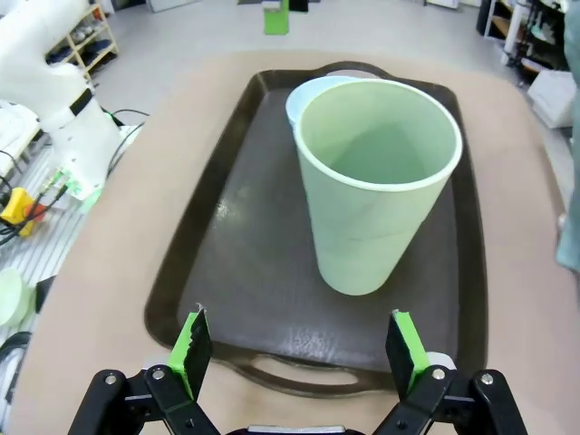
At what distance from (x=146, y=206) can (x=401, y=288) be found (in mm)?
289

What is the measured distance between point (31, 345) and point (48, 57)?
297.3 cm

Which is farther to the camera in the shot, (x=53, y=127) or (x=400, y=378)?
(x=53, y=127)

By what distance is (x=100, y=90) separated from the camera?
2215 mm

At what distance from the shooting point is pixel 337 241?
7.75 inches

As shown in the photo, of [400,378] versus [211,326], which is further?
[211,326]

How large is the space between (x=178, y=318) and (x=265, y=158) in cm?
19.7

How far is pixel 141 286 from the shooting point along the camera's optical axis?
29.9cm

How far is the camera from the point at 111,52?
2.63 metres

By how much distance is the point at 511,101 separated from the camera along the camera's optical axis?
0.41 metres

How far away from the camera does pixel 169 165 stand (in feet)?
1.27

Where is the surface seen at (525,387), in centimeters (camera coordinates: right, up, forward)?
(20.0, -14.0, 21.0)

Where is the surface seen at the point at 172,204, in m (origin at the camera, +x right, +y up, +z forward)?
(-0.137, 0.024, 0.352)

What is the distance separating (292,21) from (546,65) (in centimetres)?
212.5

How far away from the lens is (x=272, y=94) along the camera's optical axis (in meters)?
0.43

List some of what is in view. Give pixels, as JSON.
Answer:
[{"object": "green cup", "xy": [376, 181]}]

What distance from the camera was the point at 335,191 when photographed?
0.15m

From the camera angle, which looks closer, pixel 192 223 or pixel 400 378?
pixel 400 378
